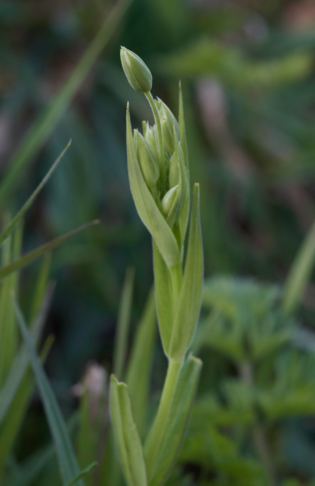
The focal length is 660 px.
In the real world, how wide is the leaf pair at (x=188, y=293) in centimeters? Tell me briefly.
Close to 0.7 cm.
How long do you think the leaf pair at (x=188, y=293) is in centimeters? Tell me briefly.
Around 2.6 cm long.
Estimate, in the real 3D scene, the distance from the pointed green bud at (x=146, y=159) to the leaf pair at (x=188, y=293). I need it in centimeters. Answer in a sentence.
The distance is about 2.0 cm.
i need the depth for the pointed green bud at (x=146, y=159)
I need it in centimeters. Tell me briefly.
Looks like 9.3 cm.
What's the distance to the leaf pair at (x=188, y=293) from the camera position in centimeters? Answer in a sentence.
That's 9.7 cm.
